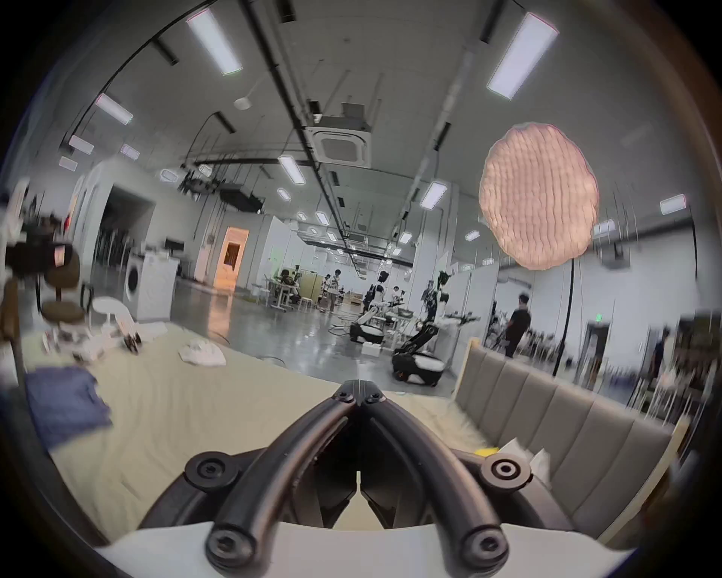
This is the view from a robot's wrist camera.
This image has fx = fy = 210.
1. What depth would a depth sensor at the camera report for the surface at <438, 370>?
8.3 ft.
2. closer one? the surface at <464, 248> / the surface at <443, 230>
The surface at <443, 230>.
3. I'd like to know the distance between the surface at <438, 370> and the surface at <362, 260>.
19.8 ft.
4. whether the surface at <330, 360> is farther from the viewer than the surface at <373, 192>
No.
